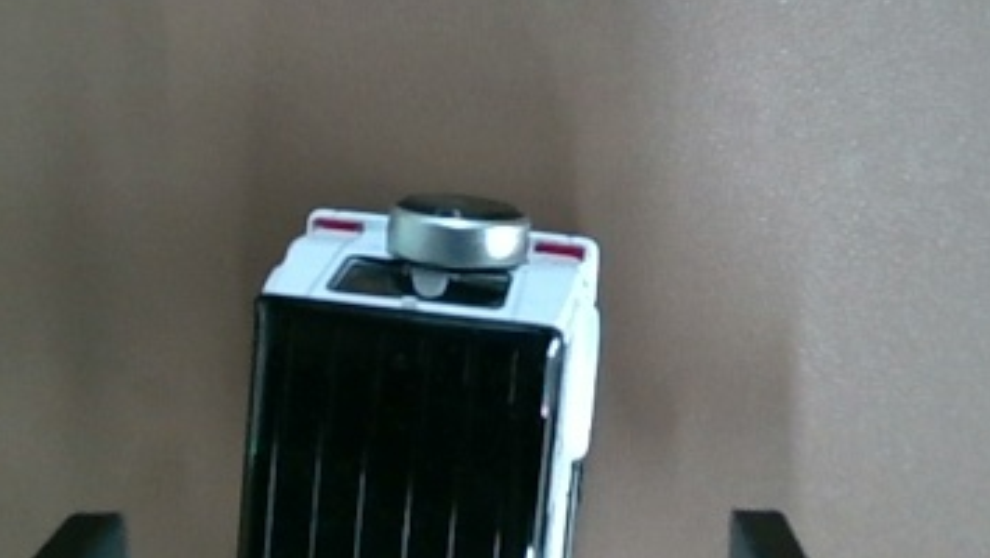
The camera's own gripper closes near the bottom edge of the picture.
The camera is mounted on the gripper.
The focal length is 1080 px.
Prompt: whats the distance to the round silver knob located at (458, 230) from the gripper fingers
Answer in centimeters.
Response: 5.0 cm.

